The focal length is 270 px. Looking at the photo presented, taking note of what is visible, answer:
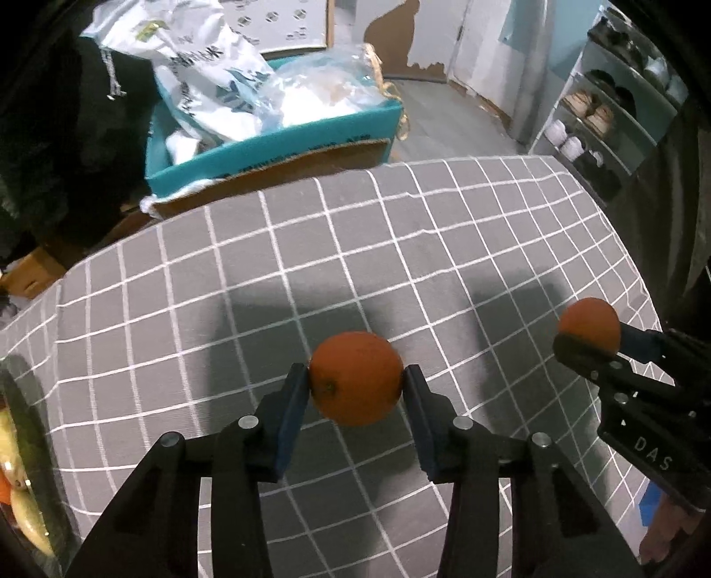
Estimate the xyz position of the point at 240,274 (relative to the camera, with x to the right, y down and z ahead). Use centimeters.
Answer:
(-7.5, -1.7, 16.9)

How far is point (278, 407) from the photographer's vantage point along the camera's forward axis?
0.084 m

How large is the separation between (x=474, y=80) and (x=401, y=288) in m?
1.693

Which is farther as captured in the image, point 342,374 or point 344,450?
point 344,450

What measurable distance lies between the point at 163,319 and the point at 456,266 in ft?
0.698

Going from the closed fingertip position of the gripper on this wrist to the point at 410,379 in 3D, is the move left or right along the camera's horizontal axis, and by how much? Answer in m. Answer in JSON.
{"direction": "right", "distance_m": 0.023}

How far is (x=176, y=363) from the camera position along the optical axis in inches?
5.64

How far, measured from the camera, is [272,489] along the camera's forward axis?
0.408 ft

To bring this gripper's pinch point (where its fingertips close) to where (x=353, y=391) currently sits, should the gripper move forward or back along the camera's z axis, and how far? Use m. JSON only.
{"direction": "back", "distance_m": 0.026}

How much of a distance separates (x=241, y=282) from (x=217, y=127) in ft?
0.856

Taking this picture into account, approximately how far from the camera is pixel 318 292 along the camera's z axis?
0.573ft

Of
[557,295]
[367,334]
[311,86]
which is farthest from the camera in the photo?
[311,86]

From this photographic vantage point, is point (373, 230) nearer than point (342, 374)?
No

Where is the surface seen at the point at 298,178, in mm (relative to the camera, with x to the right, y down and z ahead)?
(-75, -165, 340)

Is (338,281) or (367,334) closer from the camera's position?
(367,334)

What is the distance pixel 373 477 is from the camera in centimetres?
13.4

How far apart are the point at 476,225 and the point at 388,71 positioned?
1506 mm

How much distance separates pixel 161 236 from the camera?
0.517ft

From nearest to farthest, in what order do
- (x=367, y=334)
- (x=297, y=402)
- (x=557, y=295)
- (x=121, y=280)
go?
(x=297, y=402) < (x=367, y=334) < (x=121, y=280) < (x=557, y=295)

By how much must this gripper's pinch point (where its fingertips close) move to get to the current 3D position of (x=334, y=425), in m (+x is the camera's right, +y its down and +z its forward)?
(-0.011, 0.038, 0.016)

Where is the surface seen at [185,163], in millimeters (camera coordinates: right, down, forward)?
(-187, -152, 233)

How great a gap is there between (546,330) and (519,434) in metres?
0.089

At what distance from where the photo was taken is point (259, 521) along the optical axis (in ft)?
0.137

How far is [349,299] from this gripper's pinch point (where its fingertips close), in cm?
5.8

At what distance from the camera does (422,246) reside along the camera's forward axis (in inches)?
7.64

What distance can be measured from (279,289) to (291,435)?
0.359 ft

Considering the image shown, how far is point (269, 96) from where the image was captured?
0.280 metres
